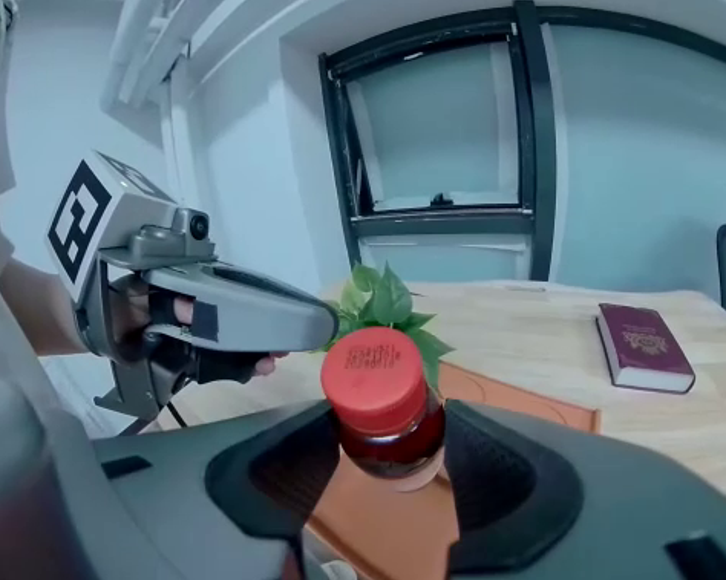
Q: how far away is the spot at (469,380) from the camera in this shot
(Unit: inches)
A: about 11 in
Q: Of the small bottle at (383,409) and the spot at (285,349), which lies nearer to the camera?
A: the small bottle at (383,409)
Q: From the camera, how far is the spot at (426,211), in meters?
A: about 1.06 m
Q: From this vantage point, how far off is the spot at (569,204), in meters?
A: about 0.70 m
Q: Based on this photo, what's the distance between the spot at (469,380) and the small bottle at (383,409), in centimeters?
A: about 27 cm
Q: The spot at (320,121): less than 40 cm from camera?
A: no
